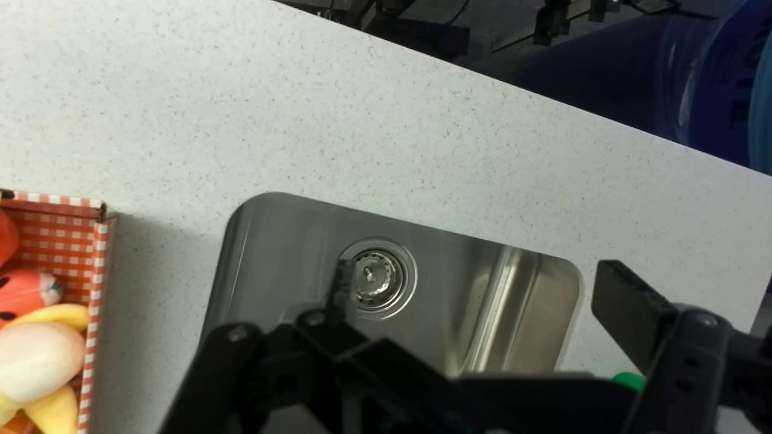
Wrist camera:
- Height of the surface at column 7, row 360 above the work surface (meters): 0.088
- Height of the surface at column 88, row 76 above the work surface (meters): 0.000
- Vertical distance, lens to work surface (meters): 0.403
